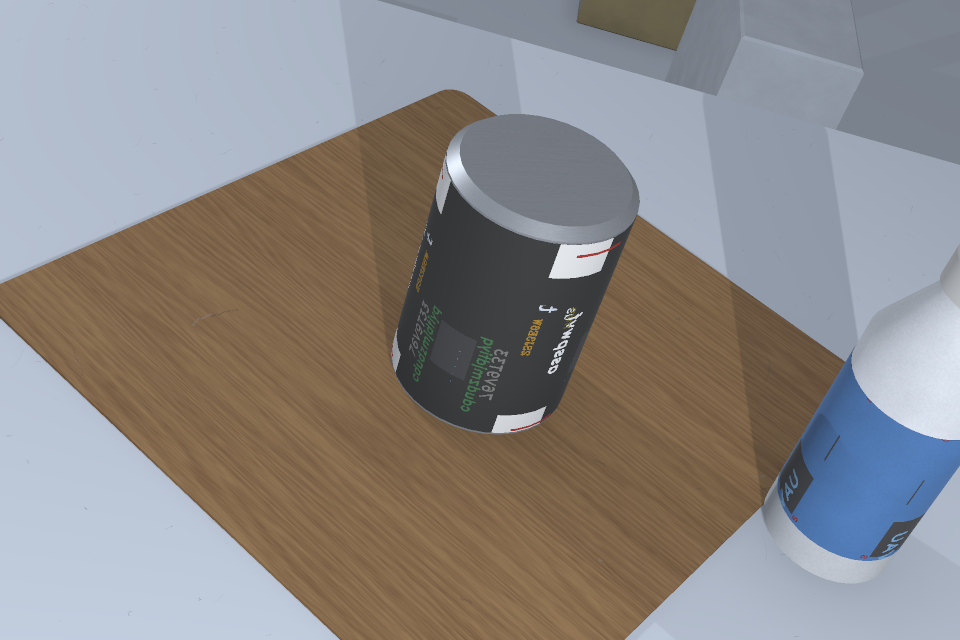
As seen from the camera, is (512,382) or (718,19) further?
(718,19)

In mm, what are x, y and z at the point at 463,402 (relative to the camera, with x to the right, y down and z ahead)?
(-6, 32, 537)

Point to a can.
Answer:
(511, 271)

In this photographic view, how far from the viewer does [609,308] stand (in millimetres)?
630

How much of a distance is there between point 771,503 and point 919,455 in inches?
3.06

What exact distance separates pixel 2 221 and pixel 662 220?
31.4 centimetres

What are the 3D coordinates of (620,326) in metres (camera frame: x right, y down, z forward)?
(0.064, 0.003, 0.622)

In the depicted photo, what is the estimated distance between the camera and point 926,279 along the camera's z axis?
0.71 metres

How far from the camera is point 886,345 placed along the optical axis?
0.48m

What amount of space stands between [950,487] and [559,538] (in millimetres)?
191

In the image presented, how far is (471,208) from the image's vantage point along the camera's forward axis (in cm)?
48.5

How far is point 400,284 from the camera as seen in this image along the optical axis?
60.7cm

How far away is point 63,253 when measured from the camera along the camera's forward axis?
1.876ft

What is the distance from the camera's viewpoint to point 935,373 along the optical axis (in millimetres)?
473

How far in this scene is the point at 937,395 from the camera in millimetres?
474

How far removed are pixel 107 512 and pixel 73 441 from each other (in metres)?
0.04

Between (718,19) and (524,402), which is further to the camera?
(718,19)

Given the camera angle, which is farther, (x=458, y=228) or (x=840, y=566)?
(x=840, y=566)
